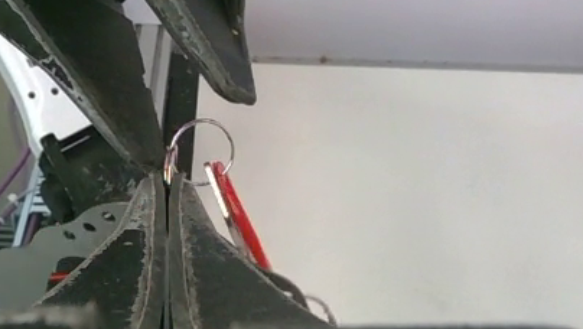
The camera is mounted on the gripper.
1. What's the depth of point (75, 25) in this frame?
18.4cm
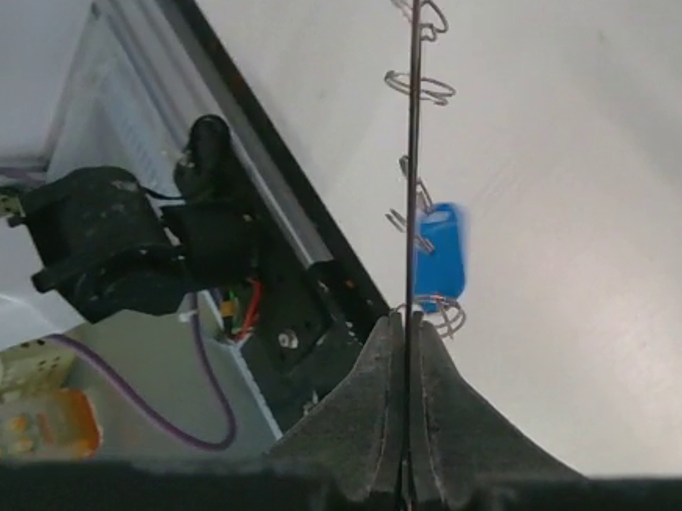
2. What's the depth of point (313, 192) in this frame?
46.4cm
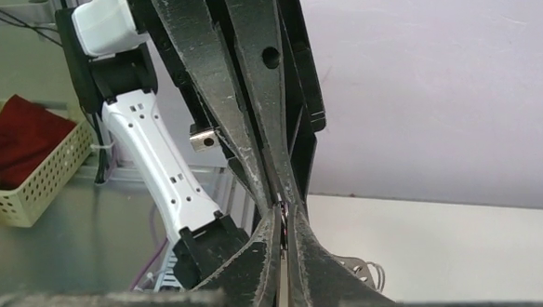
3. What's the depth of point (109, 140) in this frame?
76.6cm
